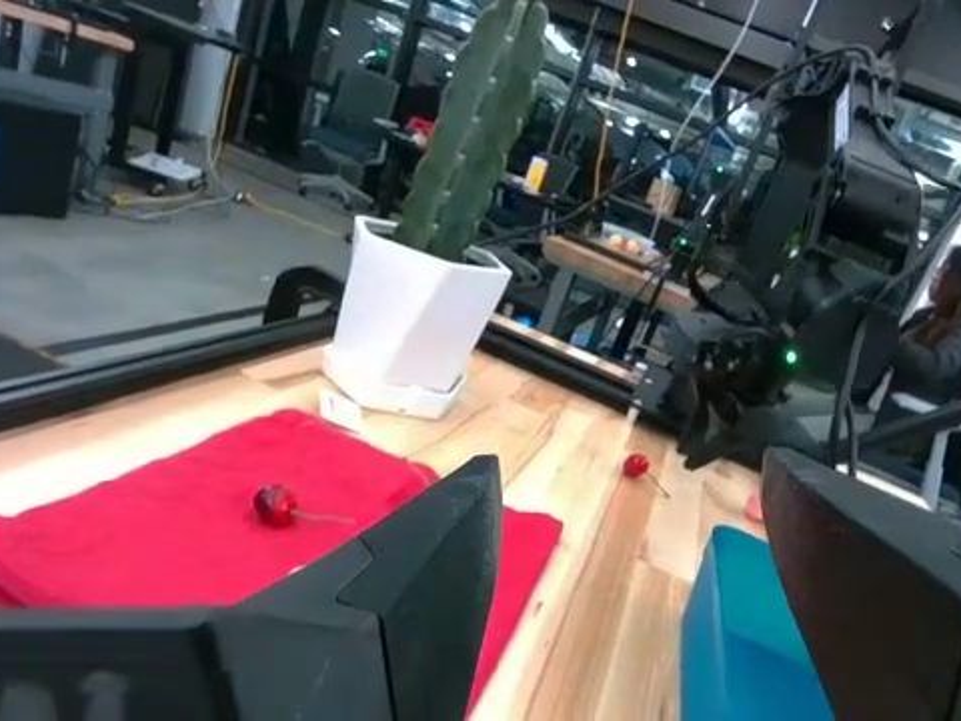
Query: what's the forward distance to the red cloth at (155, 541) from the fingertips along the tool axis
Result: 0.177 metres
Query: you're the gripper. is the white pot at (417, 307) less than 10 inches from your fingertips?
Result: No
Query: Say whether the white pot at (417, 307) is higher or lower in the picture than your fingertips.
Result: Higher
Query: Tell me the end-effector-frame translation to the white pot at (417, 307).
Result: Left by 0.135 metres, down by 0.079 metres and forward by 0.413 metres
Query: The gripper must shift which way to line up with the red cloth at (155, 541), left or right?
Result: Left
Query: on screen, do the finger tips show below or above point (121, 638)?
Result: Above
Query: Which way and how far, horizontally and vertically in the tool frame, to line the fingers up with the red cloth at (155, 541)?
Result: Left by 0.220 metres and down by 0.138 metres
